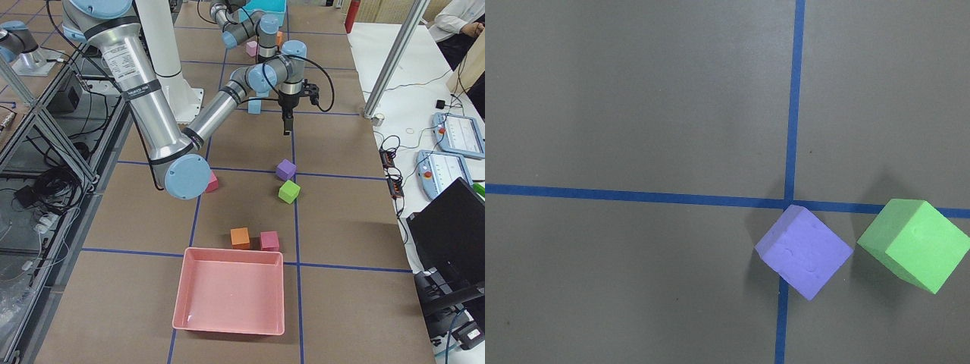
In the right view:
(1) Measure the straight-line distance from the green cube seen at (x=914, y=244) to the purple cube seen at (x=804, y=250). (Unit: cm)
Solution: About 9.9 cm.
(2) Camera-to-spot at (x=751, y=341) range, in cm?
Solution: About 36.4 cm.
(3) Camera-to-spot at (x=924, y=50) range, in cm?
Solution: About 37.6 cm.
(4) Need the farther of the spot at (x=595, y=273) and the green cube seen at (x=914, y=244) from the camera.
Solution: The spot at (x=595, y=273).
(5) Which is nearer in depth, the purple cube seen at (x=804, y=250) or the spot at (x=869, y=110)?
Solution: The purple cube seen at (x=804, y=250).
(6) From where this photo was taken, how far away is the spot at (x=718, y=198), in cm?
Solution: About 36.5 cm.
